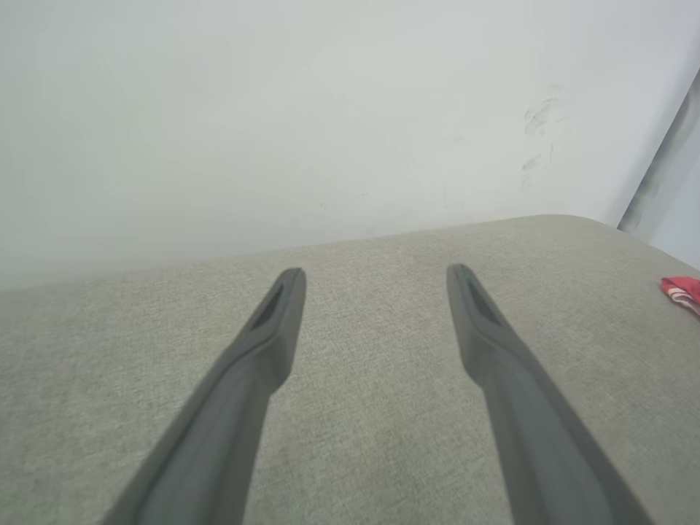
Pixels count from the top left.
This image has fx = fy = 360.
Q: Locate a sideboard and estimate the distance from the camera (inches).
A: No sideboard in view, so I can't say.
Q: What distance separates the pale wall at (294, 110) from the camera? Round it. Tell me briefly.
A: Close to 18in.
